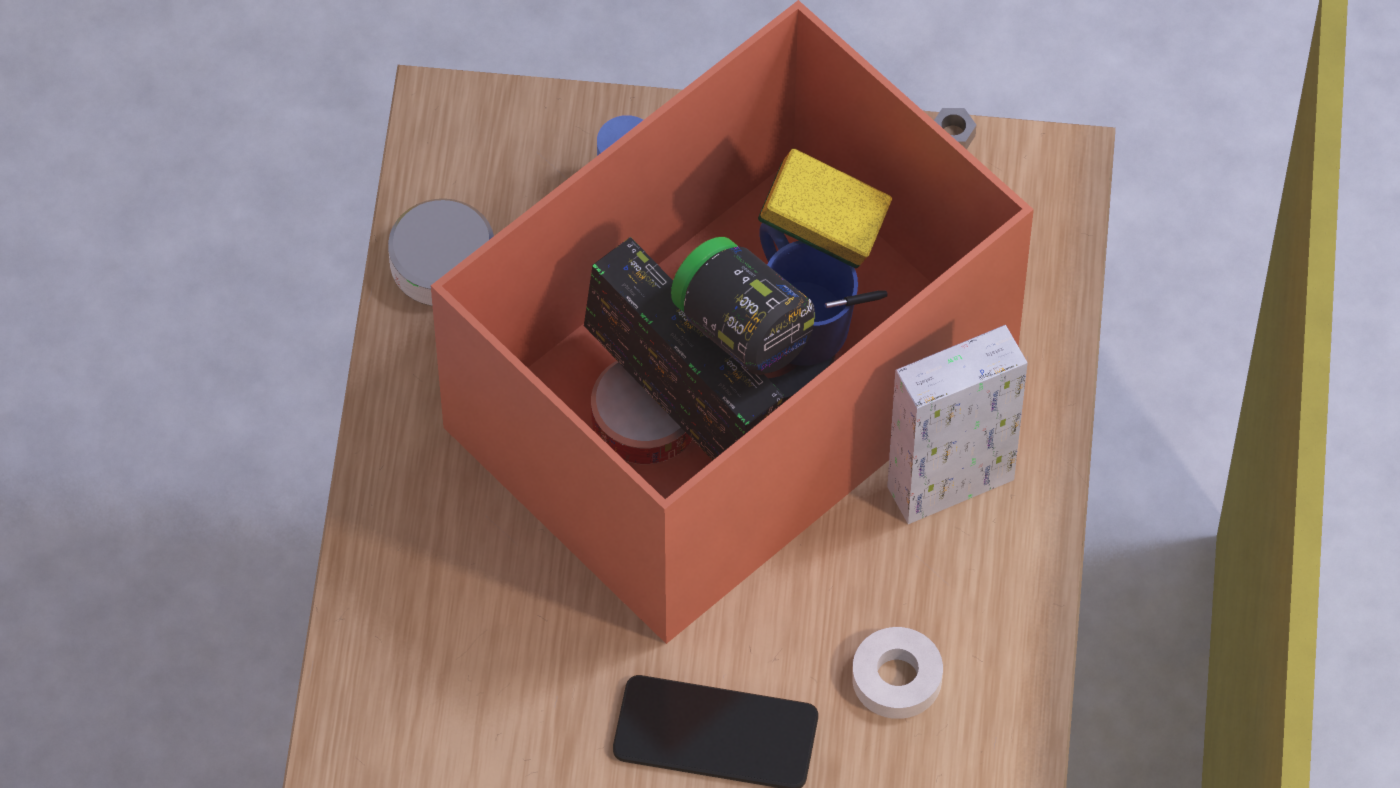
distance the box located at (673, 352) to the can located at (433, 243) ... 1 ft.
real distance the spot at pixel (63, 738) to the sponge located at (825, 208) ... 4 ft.
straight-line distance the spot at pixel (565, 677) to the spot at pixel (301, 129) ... 4 ft.
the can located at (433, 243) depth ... 13 ft.
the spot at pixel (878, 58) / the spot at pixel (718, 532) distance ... 4 ft.
